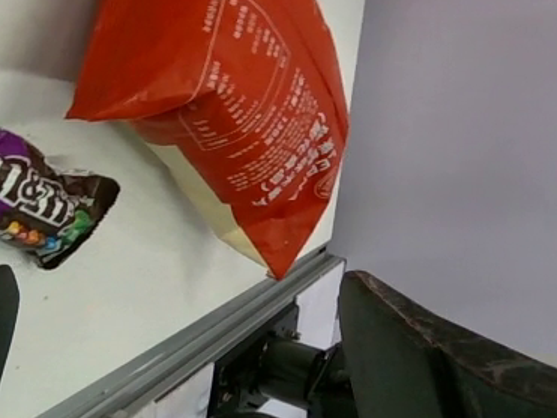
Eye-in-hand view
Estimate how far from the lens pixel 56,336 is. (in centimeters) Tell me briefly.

31.1 centimeters from the camera.

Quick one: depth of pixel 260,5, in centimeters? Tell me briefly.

Around 27.9 centimeters.

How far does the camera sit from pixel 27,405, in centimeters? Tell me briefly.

29.9 centimeters from the camera.

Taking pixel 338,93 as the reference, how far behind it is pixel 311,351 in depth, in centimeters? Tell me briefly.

Just about 21.0 centimeters.

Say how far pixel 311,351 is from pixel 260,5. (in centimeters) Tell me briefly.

About 39.7 centimeters.

